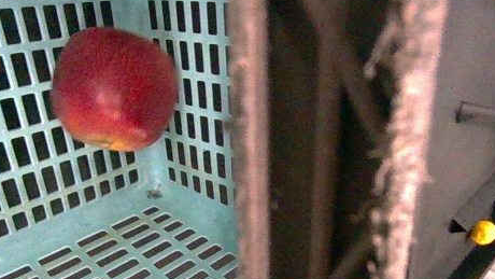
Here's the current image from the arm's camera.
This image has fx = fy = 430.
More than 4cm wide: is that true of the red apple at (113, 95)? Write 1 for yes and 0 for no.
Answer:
1
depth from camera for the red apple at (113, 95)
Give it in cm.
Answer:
27
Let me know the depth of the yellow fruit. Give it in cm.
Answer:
124
